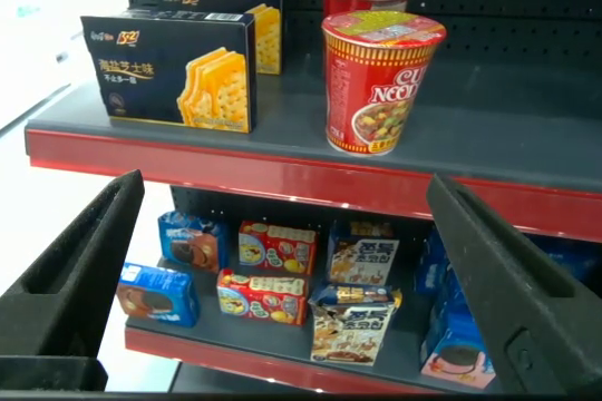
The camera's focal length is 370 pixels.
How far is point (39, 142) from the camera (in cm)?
40.9
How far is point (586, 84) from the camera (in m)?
0.449
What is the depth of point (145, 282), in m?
0.594
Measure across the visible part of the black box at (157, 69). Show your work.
Physical size ~ 16.7 cm
Edge pixels: (94, 67), (255, 73)
Apparent size = sqrt((255 - 94)**2 + (73 - 67)**2) = 161 px
